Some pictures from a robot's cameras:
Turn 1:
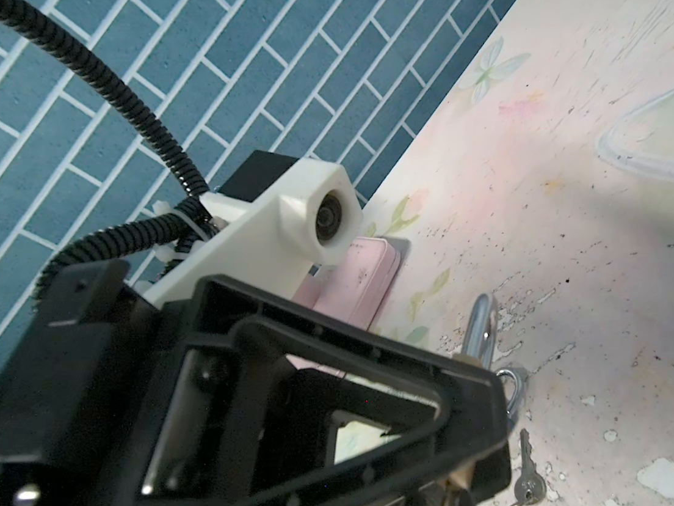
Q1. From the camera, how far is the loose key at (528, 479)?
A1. Looks like 22.9 cm.

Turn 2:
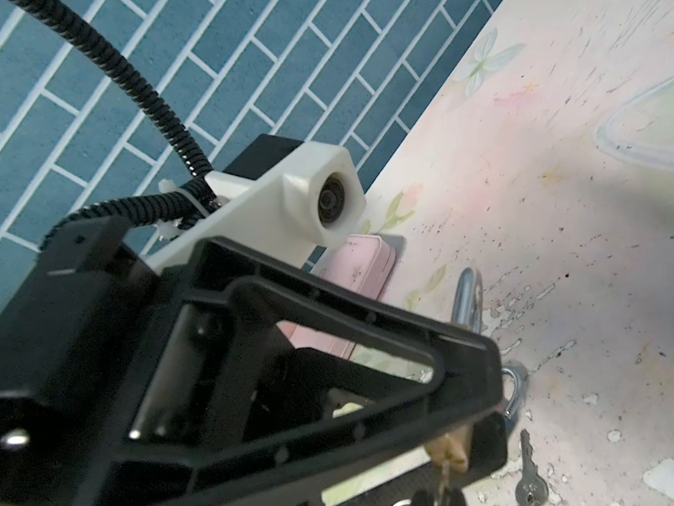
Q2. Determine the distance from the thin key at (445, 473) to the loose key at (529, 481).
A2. Estimated: 15.6 cm.

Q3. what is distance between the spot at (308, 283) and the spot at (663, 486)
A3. About 20.2 cm apart.

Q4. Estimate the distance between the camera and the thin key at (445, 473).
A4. Estimated at 10.8 cm.

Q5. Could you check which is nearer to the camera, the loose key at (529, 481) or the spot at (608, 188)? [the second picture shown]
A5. the loose key at (529, 481)

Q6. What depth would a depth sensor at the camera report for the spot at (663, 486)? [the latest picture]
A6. Close to 16.7 cm.

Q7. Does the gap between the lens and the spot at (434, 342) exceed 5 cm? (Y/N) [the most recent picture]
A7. Y

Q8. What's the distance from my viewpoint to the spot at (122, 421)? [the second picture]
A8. 8.8 cm.

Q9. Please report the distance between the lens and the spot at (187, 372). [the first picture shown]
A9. I'd say 10.0 cm.

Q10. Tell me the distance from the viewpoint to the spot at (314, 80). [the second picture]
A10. Looks like 59.7 cm.

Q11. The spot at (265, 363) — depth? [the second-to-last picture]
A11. Maybe 11.3 cm.

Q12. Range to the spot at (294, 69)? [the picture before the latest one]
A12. Maybe 59.1 cm.

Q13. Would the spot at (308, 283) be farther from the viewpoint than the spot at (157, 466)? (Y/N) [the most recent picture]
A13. Y

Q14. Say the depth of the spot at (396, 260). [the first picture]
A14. Maybe 45.8 cm.

